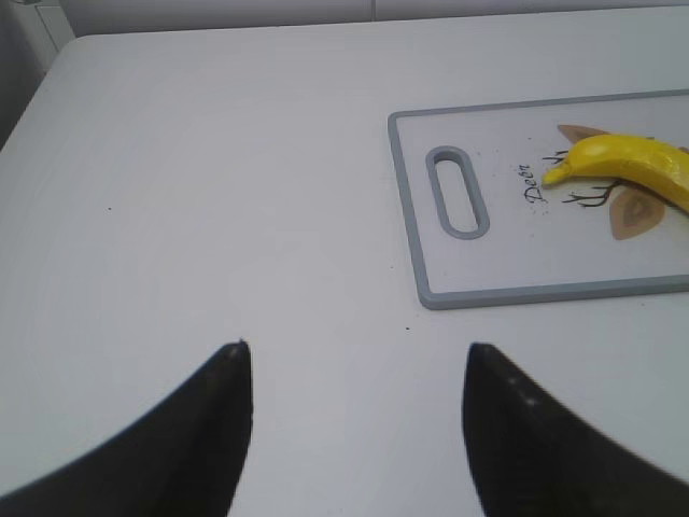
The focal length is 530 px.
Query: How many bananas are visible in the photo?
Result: One banana
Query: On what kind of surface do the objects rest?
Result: A plain white tabletop
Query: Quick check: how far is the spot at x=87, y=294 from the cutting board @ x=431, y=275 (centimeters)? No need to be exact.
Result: 27 cm
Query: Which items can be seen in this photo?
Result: The photo shows a yellow banana on a grey-rimmed cutting board with a printed design, a white table, and two dark gripper fingers.
